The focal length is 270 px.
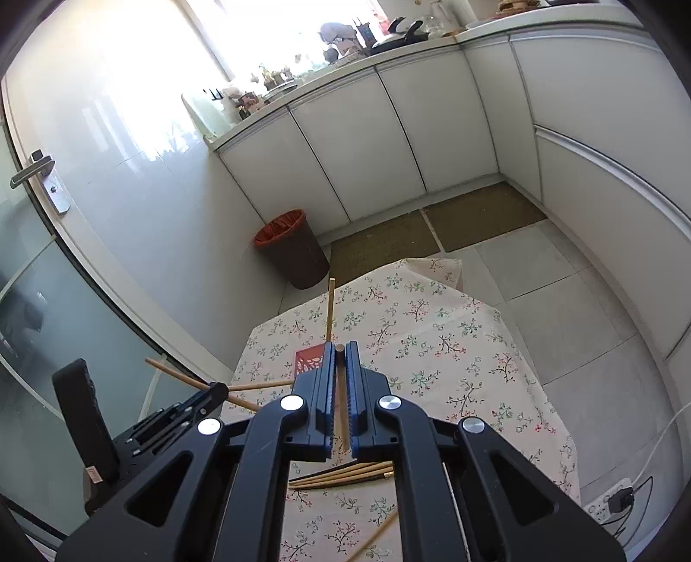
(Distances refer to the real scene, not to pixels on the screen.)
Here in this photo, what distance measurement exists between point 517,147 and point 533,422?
3.266ft

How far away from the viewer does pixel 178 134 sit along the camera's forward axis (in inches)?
32.23

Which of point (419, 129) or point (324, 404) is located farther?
point (419, 129)

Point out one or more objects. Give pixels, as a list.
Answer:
- glass door (39, 276)
- loose chopstick (372, 538)

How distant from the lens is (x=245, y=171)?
1130 mm

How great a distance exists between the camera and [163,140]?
0.737m

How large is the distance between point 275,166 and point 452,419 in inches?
46.46

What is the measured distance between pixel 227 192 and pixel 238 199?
3.11 inches

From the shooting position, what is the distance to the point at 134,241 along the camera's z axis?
0.587 metres

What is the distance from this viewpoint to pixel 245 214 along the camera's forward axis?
3.864 feet

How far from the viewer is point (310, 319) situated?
25.28 inches

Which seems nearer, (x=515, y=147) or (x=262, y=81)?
(x=515, y=147)

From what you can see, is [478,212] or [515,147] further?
[478,212]

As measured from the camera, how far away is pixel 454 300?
1.626 ft

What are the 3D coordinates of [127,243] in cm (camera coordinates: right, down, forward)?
(-59.4, -11.7, 55.7)

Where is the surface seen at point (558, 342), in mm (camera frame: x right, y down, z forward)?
(590, 154, 532)

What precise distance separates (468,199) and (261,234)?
101.5 centimetres

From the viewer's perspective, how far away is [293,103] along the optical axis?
920 mm
